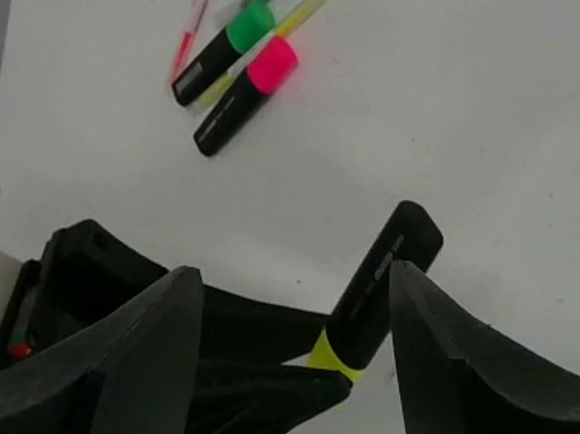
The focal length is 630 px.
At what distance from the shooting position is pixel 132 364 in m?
0.094

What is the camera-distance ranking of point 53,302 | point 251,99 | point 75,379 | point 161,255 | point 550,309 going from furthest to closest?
1. point 161,255
2. point 251,99
3. point 550,309
4. point 53,302
5. point 75,379

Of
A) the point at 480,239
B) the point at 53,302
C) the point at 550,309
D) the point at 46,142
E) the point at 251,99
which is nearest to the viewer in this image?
the point at 53,302

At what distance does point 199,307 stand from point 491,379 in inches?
3.11

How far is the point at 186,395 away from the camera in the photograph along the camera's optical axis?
0.128 metres

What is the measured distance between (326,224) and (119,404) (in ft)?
1.069

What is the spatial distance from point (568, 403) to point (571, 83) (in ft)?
0.930

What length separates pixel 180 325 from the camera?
0.403 ft

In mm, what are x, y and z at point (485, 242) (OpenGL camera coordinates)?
(107, -14, -341)

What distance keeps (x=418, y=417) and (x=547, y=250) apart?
240 mm

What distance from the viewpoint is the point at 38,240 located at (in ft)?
2.081

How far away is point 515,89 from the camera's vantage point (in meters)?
0.329

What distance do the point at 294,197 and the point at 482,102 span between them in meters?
0.143

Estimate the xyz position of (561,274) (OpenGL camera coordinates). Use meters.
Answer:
(0.138, -0.029, -0.314)

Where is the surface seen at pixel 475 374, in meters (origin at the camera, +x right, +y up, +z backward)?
(0.024, -0.020, -0.081)

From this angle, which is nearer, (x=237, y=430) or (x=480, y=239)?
(x=237, y=430)

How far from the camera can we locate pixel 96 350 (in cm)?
9.4

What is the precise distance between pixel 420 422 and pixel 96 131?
0.523 metres

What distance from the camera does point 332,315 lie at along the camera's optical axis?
0.262 meters

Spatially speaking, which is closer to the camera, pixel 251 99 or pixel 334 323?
pixel 334 323

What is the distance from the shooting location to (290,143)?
429 mm

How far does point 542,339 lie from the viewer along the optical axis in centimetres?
32.1

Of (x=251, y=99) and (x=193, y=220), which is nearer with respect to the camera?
(x=251, y=99)
